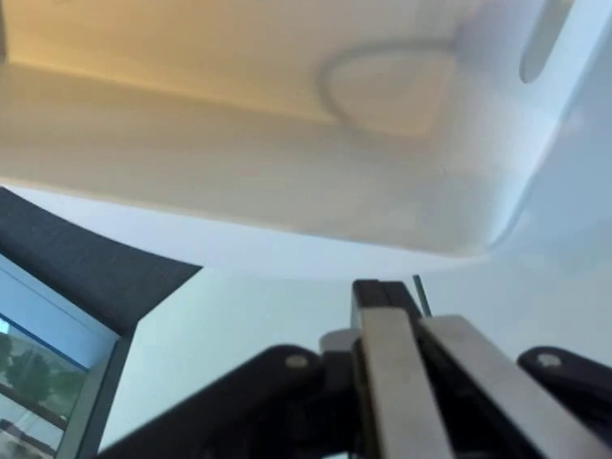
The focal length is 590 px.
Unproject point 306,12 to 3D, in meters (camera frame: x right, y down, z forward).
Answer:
(0.000, -0.153, 0.421)

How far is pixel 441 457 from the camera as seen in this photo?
8.5 centimetres

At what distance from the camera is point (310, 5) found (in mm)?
418

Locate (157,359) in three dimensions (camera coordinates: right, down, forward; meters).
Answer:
(-0.383, 0.335, 1.510)

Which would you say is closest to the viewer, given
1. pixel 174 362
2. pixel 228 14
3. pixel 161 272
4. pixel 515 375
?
pixel 515 375

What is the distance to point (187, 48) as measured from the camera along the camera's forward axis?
432mm

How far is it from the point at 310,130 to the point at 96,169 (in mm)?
170

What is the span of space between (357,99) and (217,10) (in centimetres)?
12.1

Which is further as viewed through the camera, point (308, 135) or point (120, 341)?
point (120, 341)

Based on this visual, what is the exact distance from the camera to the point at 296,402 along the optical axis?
0.113 meters

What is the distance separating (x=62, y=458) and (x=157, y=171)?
151.6cm

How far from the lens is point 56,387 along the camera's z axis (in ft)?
6.268

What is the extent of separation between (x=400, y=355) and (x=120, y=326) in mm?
1988

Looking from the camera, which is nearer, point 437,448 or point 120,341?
point 437,448

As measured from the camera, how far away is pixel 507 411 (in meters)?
0.099

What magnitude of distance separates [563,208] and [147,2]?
0.384 meters

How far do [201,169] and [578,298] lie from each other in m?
0.389

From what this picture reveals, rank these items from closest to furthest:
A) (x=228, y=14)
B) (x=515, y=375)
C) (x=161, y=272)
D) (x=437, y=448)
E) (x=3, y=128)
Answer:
(x=437, y=448) < (x=515, y=375) < (x=3, y=128) < (x=228, y=14) < (x=161, y=272)

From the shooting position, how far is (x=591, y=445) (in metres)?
0.090

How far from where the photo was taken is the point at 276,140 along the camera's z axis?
41.9 cm

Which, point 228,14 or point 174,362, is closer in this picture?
point 228,14

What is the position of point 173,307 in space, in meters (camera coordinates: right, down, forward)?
(-0.392, 0.230, 1.726)

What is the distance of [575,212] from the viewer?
21.15 inches
